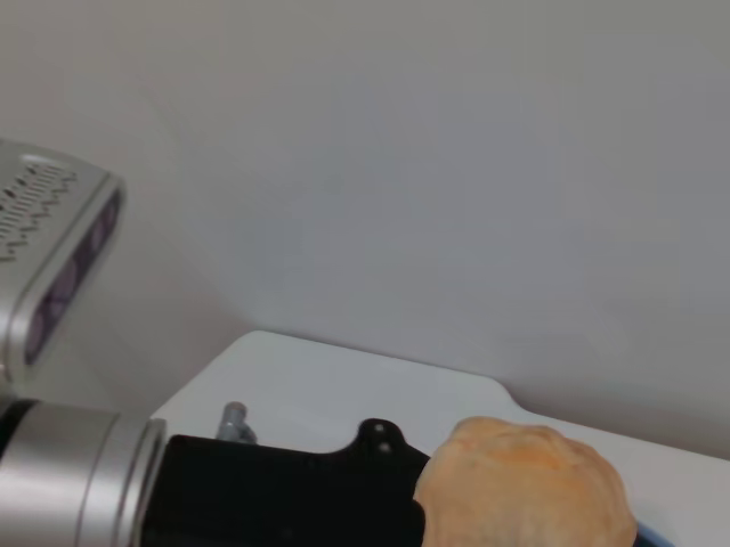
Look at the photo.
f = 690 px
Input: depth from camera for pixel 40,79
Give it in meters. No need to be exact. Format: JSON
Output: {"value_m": 0.67}
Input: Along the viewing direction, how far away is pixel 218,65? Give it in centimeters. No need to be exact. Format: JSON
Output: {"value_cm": 51}
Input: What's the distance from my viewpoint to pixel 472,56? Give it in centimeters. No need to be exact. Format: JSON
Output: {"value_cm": 38}
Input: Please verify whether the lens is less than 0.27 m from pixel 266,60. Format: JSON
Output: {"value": false}
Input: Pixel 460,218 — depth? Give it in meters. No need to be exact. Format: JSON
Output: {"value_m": 0.47}
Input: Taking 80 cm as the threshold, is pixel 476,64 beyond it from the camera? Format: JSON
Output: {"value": false}
